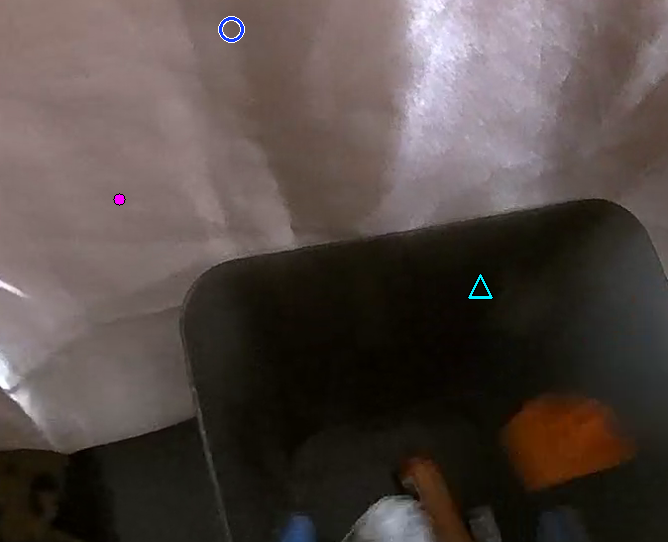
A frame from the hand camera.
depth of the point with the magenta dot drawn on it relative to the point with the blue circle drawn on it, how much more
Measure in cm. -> About 4.1 cm further away.
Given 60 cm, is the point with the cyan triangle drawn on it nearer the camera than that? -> yes
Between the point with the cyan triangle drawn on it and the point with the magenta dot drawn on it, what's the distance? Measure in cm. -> Just about 16.9 cm.
